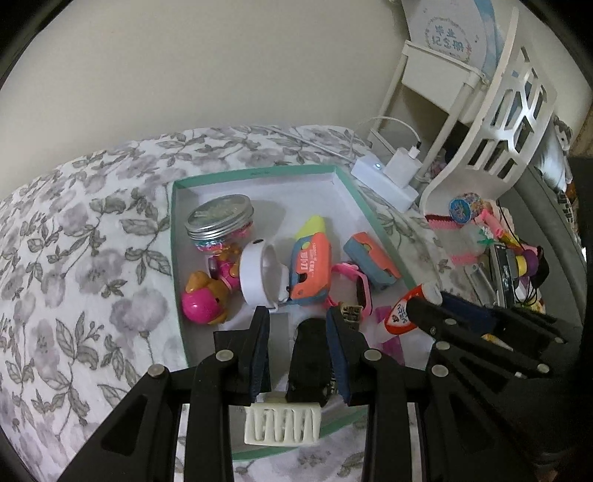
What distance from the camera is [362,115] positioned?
18.78 inches

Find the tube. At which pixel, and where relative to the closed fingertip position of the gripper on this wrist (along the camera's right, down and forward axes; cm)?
(402, 315), offset (7.6, 0.8, 1.4)

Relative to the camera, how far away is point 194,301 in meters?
0.16

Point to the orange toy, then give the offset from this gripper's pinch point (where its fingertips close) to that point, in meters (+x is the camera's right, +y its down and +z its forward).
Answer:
[311,267], offset (0.015, -0.023, 0.075)

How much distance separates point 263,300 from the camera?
6.98 inches

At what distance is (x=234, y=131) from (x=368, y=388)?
44.6 cm

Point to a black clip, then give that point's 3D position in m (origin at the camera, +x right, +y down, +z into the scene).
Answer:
[310,356], at (0.011, 0.080, 0.167)

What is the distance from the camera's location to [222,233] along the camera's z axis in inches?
7.51

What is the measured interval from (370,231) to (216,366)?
251 millimetres

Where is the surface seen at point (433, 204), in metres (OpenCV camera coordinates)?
(0.256, -0.093, 0.363)

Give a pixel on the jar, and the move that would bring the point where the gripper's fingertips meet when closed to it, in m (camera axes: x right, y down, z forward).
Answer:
(221, 219), offset (-0.068, -0.067, 0.069)

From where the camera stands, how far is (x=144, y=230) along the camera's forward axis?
22.9 cm

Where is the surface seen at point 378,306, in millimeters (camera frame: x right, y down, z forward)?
(88, 55, 226)

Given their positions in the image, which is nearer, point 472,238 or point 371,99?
point 472,238

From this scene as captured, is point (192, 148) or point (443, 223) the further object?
point (443, 223)

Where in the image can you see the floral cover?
(93, 260)

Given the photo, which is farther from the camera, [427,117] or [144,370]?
[427,117]

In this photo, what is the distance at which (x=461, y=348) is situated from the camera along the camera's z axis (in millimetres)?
80

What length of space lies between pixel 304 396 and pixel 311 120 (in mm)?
515

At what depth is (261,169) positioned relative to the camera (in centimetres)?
28.1

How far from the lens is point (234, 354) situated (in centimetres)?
7.6

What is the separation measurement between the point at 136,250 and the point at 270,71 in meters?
0.40
